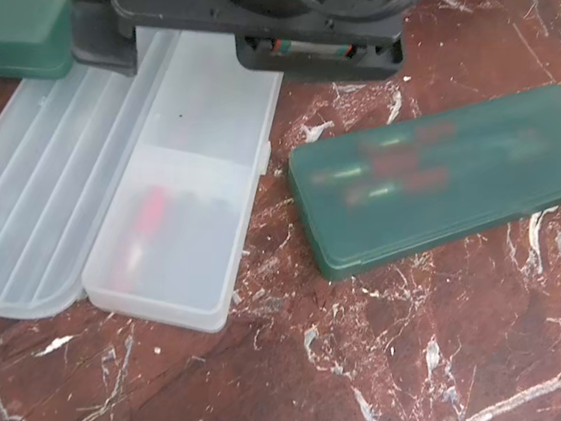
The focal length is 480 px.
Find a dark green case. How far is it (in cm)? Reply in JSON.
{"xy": [397, 188], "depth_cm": 26.9}
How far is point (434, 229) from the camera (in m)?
0.262
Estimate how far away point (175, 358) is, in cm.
23.3
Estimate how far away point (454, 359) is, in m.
0.247
